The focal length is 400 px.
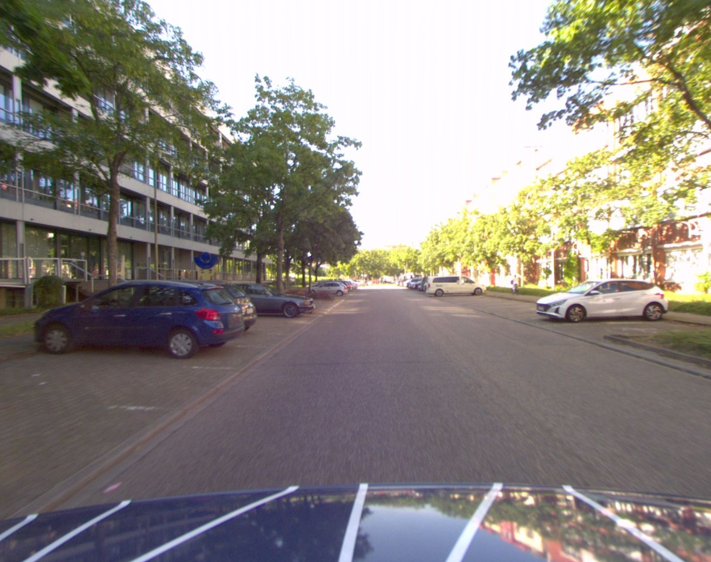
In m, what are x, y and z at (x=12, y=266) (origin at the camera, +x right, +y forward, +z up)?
(-17.38, 20.58, 0.70)

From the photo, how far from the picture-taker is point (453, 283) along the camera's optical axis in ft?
116

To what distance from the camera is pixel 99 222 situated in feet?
83.4

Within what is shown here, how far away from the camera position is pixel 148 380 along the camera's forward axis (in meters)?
6.63

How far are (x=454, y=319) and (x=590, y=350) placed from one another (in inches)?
268

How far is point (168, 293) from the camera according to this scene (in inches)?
311

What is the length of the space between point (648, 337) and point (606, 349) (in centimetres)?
201

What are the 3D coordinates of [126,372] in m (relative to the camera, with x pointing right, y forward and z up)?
(-4.11, 7.22, -1.65)

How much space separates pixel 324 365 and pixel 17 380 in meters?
5.06

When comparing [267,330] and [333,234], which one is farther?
[333,234]

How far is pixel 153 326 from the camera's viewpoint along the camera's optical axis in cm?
768

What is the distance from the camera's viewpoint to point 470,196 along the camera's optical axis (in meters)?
76.3

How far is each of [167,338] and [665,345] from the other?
1036cm

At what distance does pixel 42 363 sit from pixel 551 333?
1244 centimetres

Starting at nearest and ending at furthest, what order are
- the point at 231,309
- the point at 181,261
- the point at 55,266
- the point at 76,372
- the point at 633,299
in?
1. the point at 76,372
2. the point at 231,309
3. the point at 633,299
4. the point at 55,266
5. the point at 181,261

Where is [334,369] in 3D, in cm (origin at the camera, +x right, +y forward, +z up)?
(-38, 738, -166)

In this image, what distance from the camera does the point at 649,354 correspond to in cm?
800

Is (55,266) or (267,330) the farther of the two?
(55,266)

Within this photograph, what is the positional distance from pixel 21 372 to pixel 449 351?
805cm

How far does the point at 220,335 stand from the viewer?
795 centimetres

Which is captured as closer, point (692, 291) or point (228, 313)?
point (228, 313)

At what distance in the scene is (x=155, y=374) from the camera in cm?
712

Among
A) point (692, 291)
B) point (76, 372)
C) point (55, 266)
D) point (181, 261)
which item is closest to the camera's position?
point (76, 372)
